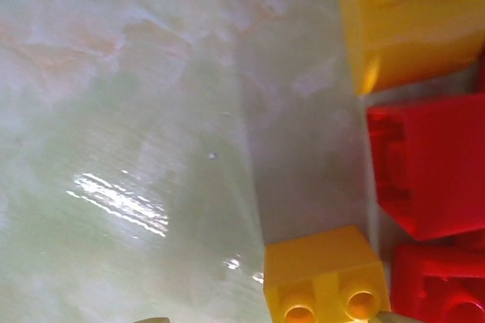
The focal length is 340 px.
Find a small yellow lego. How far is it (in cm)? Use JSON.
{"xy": [324, 277], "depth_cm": 8.9}
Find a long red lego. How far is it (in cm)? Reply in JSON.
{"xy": [484, 295], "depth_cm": 9.8}
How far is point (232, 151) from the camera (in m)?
0.109
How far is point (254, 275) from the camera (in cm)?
12.0
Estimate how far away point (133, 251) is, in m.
0.119
